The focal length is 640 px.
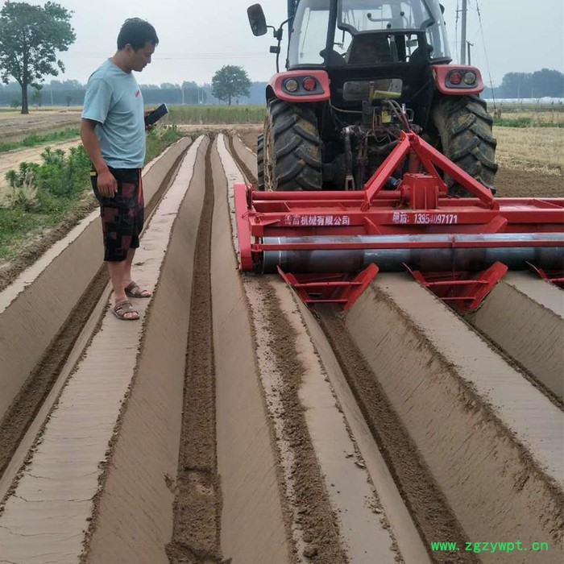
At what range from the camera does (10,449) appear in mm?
2686

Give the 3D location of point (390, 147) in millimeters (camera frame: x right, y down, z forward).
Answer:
(843, -1043, 4969)

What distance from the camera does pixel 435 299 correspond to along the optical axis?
363 centimetres

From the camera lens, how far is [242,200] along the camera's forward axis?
173 inches

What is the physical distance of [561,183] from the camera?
382 inches

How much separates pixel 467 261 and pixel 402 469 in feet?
6.13

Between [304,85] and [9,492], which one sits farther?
[304,85]

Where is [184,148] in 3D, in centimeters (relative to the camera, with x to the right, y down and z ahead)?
(-262, -357, 1711)

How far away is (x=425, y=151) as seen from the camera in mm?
4344

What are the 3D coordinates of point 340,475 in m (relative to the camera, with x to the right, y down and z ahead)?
(0.20, 0.65, 2.16)

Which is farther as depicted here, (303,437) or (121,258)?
(121,258)

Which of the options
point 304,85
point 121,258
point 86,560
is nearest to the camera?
point 86,560

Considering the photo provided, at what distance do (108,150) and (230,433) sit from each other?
1.74 meters

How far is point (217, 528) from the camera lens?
221 cm

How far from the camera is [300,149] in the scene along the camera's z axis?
480 cm

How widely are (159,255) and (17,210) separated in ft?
7.23

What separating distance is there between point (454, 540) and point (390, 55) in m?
4.18

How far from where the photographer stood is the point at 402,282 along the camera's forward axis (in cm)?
391

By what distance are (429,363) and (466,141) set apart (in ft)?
8.56

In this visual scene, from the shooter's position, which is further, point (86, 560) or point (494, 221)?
point (494, 221)

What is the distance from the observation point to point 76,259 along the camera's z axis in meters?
5.19

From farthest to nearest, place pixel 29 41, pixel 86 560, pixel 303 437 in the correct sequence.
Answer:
1. pixel 29 41
2. pixel 303 437
3. pixel 86 560

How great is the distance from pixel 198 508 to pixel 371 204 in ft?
8.49
